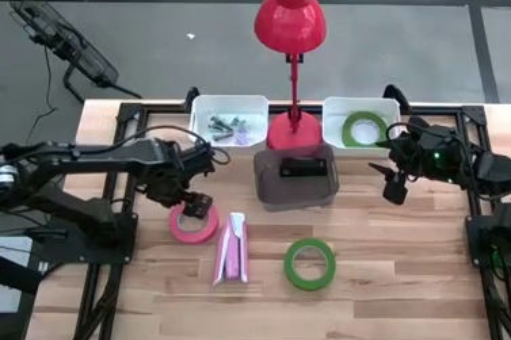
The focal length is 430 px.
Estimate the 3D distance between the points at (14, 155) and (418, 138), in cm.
76.3
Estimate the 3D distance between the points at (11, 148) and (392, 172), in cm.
70.5
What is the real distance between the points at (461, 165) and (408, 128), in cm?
15.6
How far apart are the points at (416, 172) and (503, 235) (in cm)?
23.2
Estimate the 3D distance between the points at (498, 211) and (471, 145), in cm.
19.8
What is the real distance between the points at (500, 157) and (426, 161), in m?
0.136
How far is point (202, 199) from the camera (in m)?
0.969
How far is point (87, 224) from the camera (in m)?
0.886
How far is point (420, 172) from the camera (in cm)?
88.0
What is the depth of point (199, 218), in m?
0.958
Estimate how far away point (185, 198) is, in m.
0.975
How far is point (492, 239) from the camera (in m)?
0.936
